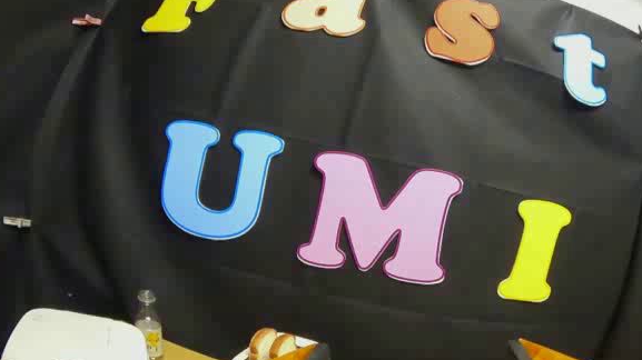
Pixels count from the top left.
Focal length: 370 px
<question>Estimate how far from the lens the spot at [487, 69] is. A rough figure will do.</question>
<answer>About 87 centimeters</answer>
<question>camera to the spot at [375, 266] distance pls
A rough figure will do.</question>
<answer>About 82 centimeters</answer>
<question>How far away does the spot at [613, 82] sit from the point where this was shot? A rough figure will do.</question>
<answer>About 83 centimeters</answer>
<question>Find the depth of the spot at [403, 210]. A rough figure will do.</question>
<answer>About 83 centimeters</answer>
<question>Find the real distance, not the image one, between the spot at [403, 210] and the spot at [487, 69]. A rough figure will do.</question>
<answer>About 51 centimeters</answer>
